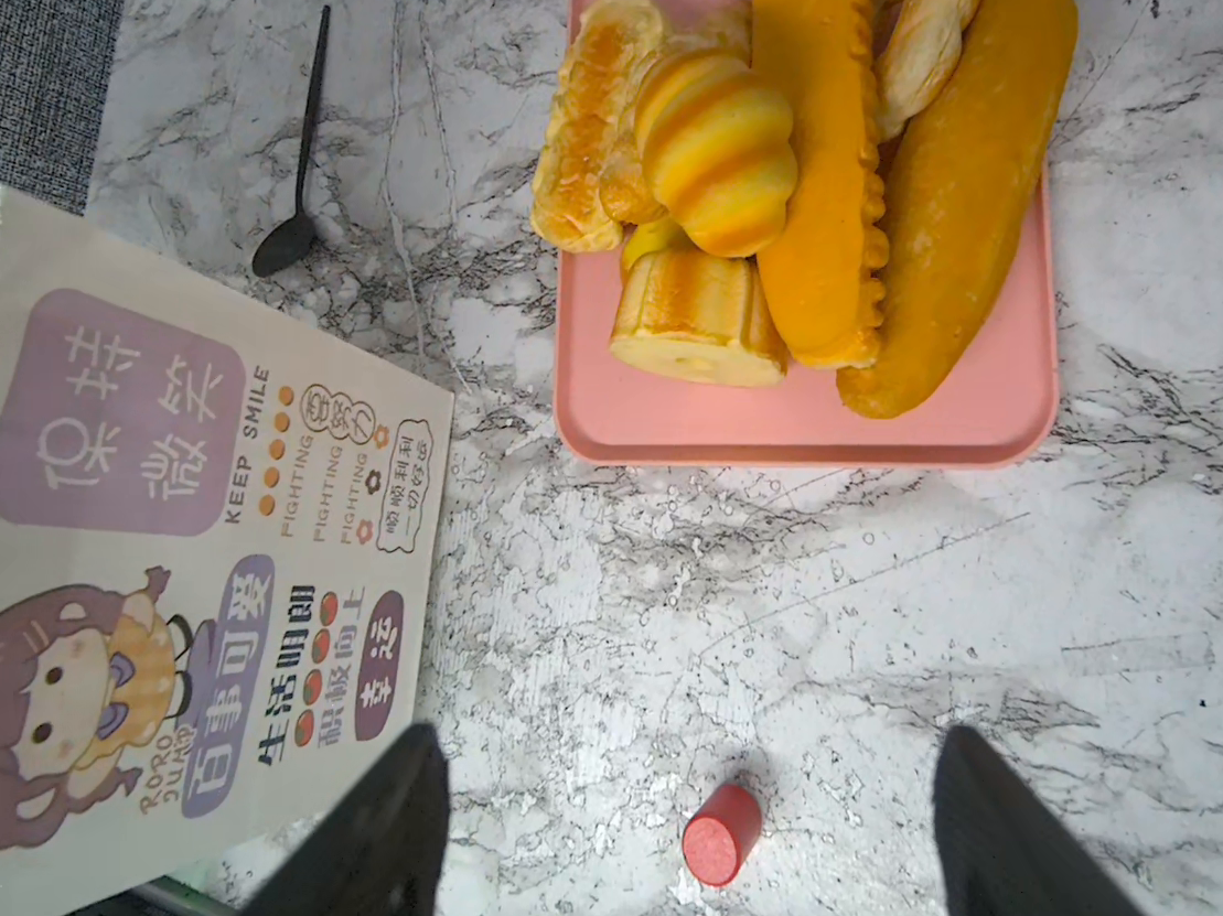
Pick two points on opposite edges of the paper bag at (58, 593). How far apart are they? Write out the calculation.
Real size ≈ 22.3 cm
Endpoints: (58, 212), (58, 913)
Size in pixels = 913 − 212 = 701 px
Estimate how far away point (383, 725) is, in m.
0.417
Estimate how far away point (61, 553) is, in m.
0.249
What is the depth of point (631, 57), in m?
0.414
